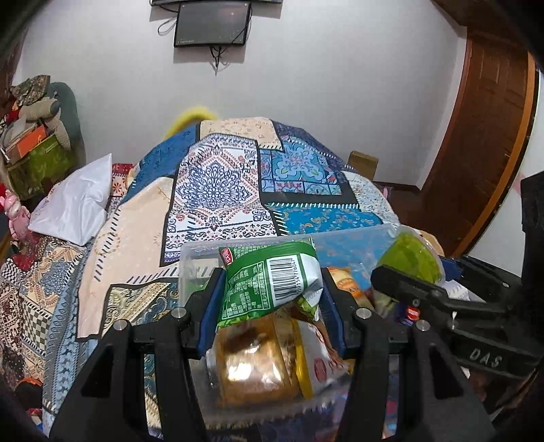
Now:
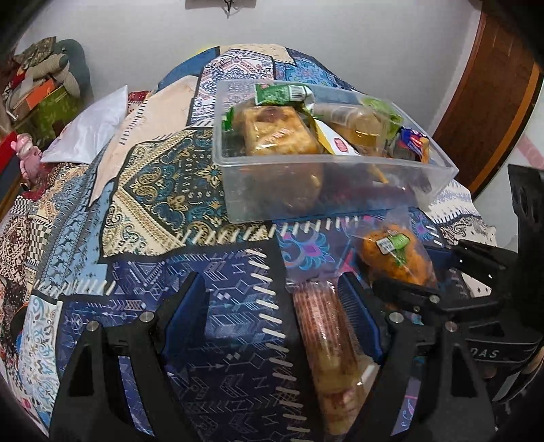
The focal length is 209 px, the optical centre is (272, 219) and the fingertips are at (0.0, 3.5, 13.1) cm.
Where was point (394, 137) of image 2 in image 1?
[387, 305]
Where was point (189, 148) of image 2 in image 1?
[164, 314]
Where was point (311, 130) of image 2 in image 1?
[290, 354]
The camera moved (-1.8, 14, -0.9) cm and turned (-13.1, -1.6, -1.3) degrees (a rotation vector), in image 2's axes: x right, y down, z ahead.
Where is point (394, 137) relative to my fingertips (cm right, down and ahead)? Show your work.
Match in image 1: (387, 305)
Lens distortion: too large to triangulate
Estimated depth ~ 18.1 cm
Right of the camera ~ 12.8 cm
Down from the camera ~ -8.6 cm
From the fingertips = (right, down, depth) - fingertips = (12.8, -8.6, 18.1) - (0.0, 3.5, 13.1) = (12.8, -12.1, 5.0) cm
Between the fingers? no
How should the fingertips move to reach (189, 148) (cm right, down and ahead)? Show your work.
Match in image 1: (164, 314)
Lens distortion: too large to triangulate
Estimated depth ~ 22.4 cm
Right of the camera ~ -9.8 cm
Down from the camera ~ -8.4 cm
From the fingertips = (right, down, depth) - fingertips = (-9.8, -8.4, 22.4) - (0.0, 3.5, 13.1) = (-9.8, -11.9, 9.3) cm
Between the fingers? no
